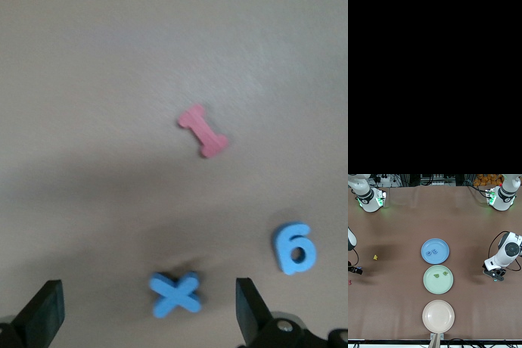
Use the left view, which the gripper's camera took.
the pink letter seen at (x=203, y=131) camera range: 0.180m
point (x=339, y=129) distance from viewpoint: 0.188m
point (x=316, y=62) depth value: 0.182m
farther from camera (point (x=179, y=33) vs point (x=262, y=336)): point (x=179, y=33)
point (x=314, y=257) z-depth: 0.191m
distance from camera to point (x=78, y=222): 0.192m
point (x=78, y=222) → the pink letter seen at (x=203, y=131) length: 0.101m
